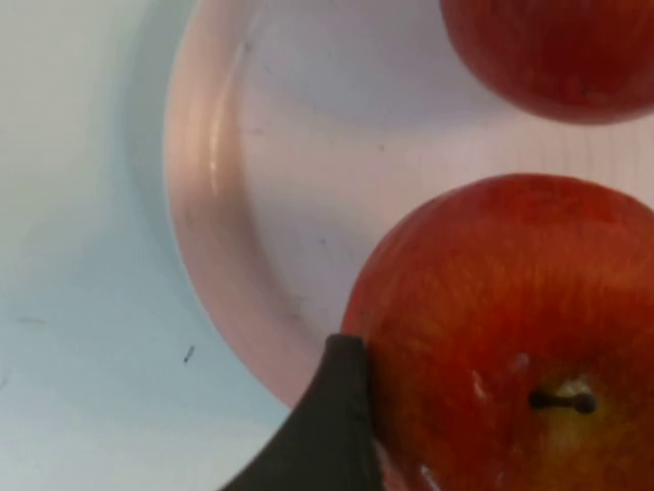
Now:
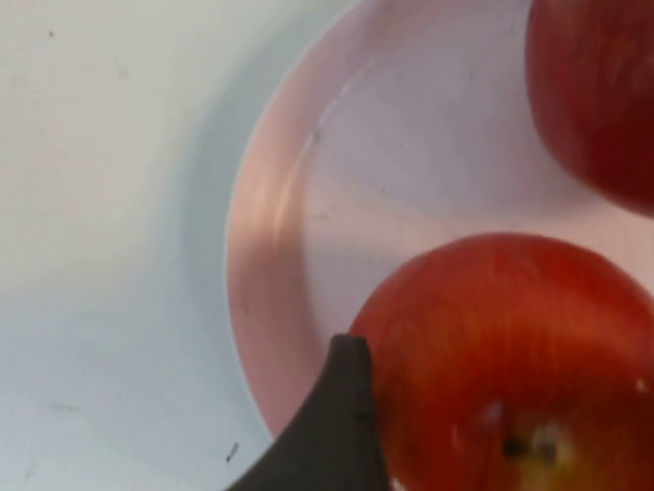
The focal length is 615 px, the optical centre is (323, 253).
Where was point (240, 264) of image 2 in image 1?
[180, 179]
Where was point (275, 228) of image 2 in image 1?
[212, 143]
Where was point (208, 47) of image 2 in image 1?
out of view
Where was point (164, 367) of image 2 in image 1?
[118, 282]
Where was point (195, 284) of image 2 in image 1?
[141, 202]
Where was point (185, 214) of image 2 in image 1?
[125, 133]
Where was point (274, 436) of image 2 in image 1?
[222, 336]
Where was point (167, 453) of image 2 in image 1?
[128, 359]
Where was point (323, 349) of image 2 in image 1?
[266, 256]
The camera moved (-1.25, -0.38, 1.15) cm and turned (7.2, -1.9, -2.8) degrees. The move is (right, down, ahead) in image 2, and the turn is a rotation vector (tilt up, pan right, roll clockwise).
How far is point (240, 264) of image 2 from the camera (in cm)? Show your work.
Same point in image 1: (180, 179)
Lens distortion: small
Corrected for the turn = (180, 179) rotated by (-7.2, 1.9, 2.8) degrees = (204, 251)
Parallax in x = 204 - 240 = -36 px
Pixels from centre = 204 - 323 = -119 px
Depth = (focal length · move right - pixels from centre · move ahead) / parallax = (615 · (-1.25) - (-119) · 1.15) / (-36) = (-768.75 - (-136.85)) / (-36) = -631.9 / (-36) = 17.6 cm
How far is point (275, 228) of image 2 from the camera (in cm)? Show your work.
Same point in image 1: (212, 143)
Lens distortion: small
Corrected for the turn = (212, 143) rotated by (-7.2, 1.9, 2.8) degrees = (238, 217)
Parallax in x = 238 - 275 = -37 px
Pixels from centre = 238 - 323 = -85 px
Depth = (focal length · move right - pixels from centre · move ahead) / parallax = (615 · (-1.25) - (-85) · 1.15) / (-37) = (-768.75 - (-97.75)) / (-37) = -671 / (-37) = 18.1 cm
